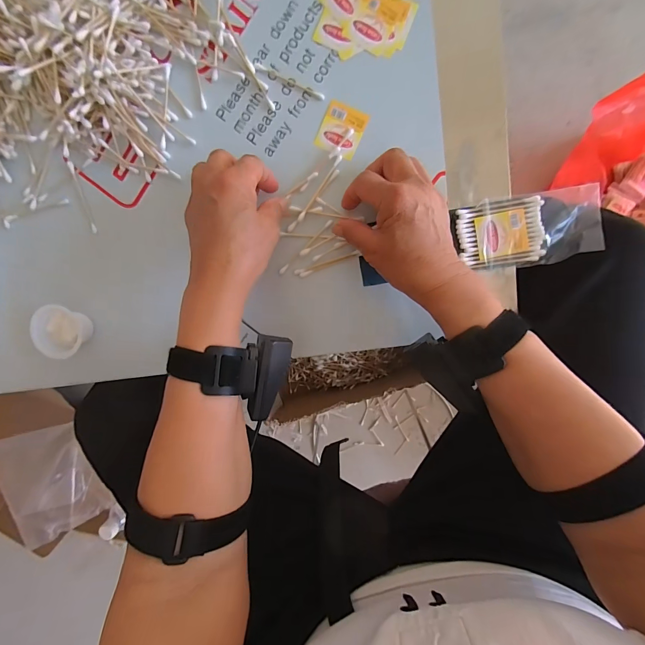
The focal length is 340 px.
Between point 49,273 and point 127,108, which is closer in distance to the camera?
point 127,108

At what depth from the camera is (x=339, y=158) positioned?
320 millimetres

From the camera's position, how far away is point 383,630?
180 mm

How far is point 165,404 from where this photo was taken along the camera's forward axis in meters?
0.244

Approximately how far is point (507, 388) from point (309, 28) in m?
0.354

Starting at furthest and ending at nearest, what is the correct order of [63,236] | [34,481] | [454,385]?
[34,481] > [63,236] > [454,385]

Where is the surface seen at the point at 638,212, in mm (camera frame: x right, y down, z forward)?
(629, -219, 671)

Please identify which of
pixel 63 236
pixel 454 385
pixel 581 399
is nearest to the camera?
pixel 581 399

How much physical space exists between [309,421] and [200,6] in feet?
2.471

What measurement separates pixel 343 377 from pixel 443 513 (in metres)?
0.437

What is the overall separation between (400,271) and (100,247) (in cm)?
31.0

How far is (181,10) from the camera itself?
1.012ft

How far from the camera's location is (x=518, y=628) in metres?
0.159

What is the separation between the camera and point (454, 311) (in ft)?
0.820

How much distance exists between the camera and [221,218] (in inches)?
9.72

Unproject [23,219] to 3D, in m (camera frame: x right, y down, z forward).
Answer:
(-0.310, -0.107, 0.350)

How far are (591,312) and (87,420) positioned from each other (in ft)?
1.651

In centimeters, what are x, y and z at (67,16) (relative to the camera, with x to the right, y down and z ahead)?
(-21.5, -25.8, 28.4)

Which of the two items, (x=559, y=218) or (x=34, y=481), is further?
(x=34, y=481)

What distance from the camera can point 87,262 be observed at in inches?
14.04

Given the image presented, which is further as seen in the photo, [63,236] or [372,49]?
[63,236]

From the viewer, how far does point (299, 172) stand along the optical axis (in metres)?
0.326

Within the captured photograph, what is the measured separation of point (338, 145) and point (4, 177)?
1.101 ft
